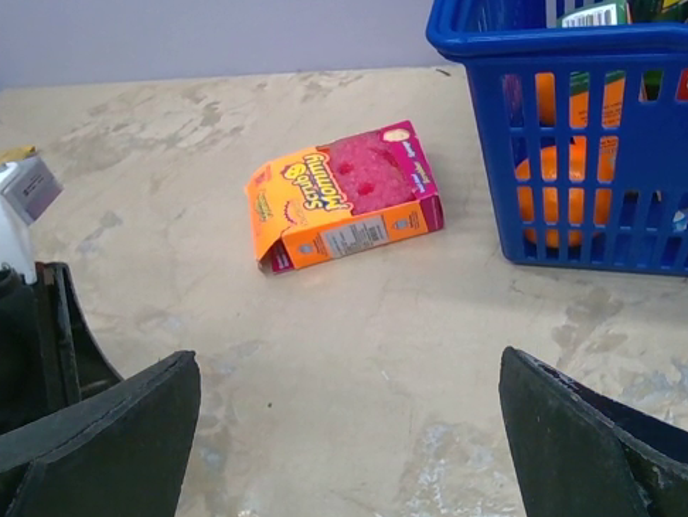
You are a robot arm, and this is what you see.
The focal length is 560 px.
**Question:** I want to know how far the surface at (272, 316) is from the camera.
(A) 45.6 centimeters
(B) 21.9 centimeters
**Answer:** (A)

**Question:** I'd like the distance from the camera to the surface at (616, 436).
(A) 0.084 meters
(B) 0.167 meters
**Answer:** (A)

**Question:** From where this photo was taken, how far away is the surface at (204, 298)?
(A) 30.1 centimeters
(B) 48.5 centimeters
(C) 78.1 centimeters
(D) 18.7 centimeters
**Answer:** (B)

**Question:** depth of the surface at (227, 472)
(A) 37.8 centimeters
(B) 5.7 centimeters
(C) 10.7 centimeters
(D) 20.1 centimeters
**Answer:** (A)

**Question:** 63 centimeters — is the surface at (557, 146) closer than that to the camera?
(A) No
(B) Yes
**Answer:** (B)

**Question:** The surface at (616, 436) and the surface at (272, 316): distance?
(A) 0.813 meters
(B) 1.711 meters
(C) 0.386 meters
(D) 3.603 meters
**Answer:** (C)

